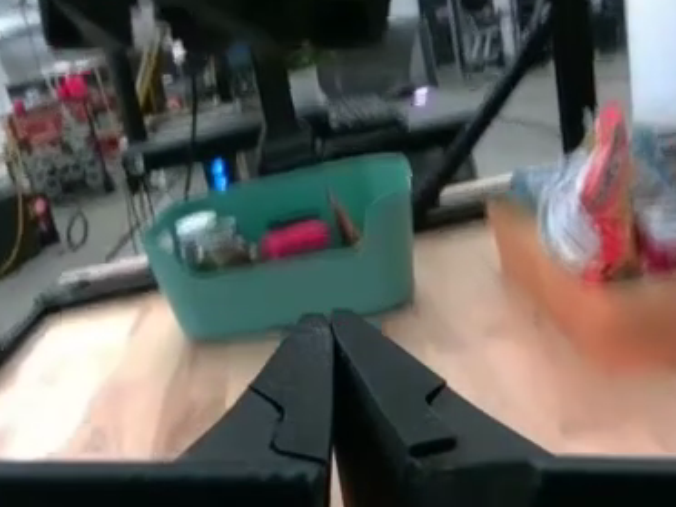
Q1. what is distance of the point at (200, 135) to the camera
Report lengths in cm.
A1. 124.3 cm.

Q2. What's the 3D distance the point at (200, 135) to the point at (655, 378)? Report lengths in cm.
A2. 103.2 cm.

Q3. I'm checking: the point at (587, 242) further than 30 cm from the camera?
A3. Yep.

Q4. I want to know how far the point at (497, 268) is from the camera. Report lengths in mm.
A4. 620 mm.

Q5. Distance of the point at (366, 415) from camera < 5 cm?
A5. Nope.

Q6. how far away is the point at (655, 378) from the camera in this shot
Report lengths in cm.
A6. 40.5 cm.

